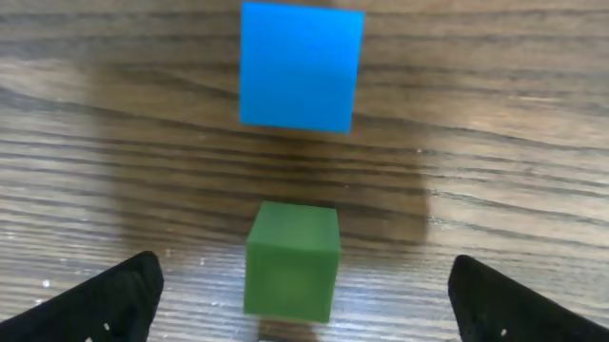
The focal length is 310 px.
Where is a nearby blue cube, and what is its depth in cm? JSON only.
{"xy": [300, 66], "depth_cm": 7.3}
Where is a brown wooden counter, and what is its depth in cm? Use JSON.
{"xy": [495, 151], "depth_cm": 10.2}
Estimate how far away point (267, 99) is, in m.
0.07
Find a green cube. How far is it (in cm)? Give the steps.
Location: (292, 261)
Endpoints: (285, 319), (297, 205)
Size in the image = √((297 − 285)² + (319 − 205)²) = 115 px
True size ≈ 3.5 cm
Distance = focal length × true size ÷ size in the image = 310 × 3.5 ÷ 115 = 9.4 cm
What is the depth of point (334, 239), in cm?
9.3
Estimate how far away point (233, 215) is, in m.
0.11
